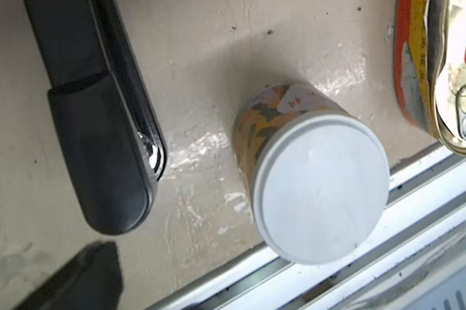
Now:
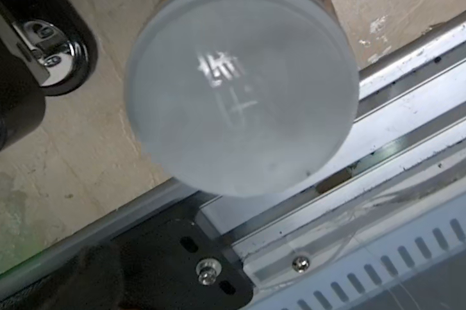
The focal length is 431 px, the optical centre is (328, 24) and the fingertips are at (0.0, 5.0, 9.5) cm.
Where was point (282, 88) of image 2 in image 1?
[349, 183]
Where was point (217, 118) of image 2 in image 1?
[311, 200]
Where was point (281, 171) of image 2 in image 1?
[339, 243]
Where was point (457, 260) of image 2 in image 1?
out of view
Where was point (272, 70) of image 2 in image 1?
[346, 171]
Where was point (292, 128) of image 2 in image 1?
[351, 211]
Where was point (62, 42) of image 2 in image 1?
[151, 152]
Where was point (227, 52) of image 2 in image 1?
[326, 157]
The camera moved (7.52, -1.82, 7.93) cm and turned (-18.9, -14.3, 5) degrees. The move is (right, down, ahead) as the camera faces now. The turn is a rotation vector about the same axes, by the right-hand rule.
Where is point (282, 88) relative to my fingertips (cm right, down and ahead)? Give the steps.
Match in image 1: (349, 183)
Lens distortion: small
Without the rotation = (349, 183) rotated by (18.9, 14.3, -5) degrees = (464, 30)
Shift in x = 464 − 282 = 182 px
Pixels from centre = 464 − 328 = 136 px
Depth = (focal length × move right − pixels from centre × move ahead) / shift = (431 × 7.52 − 136 × 7.93) / 182 = (3241.12 − 1078.48) / 182 = 2162.64 / 182 = 11.9 cm
Right of the camera = (x − centre x) × depth / focal length = (282 − 328) × 11.9 / 431 = -1.3 cm
Down from the camera = (y − centre y) × depth / focal length = (88 − 24) × 11.9 / 431 = 1.8 cm
Offset = (right, down, depth) − fingertips = (-1.3, 1.8, 11.9) − (0.0, 5.0, 9.5) = (-1.3, -3.2, 2.4) cm
Between the fingers? no
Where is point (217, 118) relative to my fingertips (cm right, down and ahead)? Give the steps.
Match in image 1: (311, 200)
Lens distortion: small
Without the rotation = (311, 200) rotated by (18.9, 14.3, -5) degrees = (427, 47)
Shift in x = 427 − 217 = 210 px
Pixels from centre = 427 − 328 = 99 px
Depth = (focal length × move right − pixels from centre × move ahead) / shift = (431 × 7.52 − 99 × 7.93) / 210 = (3241.12 − 785.07) / 210 = 2456.05 / 210 = 11.7 cm
Right of the camera ≈ -3.0 cm
Down from the camera ≈ 2.4 cm
Offset = (right, down, depth) − fingertips = (-3.0, 2.4, 11.7) − (0.0, 5.0, 9.5) = (-3.0, -2.6, 2.2) cm
Between the fingers? no
